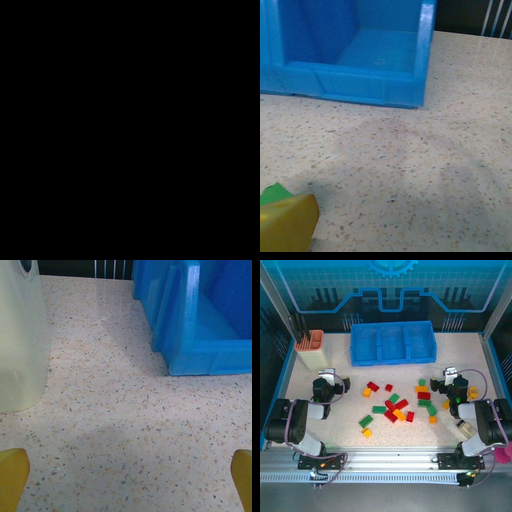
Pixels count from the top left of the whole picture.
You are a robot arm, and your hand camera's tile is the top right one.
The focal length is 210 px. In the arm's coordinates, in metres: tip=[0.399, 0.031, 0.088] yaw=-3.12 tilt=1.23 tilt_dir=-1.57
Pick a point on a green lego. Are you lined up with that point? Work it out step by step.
Green lego: at (268, 194)
Spot straight below the gripper: (412, 249)
Gap right in the picture ≈ -0.101 m
Gap up in the picture ≈ 0.025 m
Picture right, in the arm's axes = (cos(yaw), sin(yaw)) = (cos(-3.12), sin(-3.12)) = (-1.000, -0.022)
Picture up, in the arm's axes = (-sin(yaw), cos(yaw)) = (0.022, -1.000)
Move = gap right × picture right + gap up × picture up = -0.101 × (-1.000, -0.022) + 0.025 × (0.022, -1.000) = (0.102, -0.023) m
Goal = tip + move = (0.399, 0.031) + (0.102, -0.023) = (0.501, 0.008) m
Length of the move = √(0.102² + (-0.023)²) = 0.105 m
Lined up (within 0.02 m)? 0.105 ≥ 0.02, so no
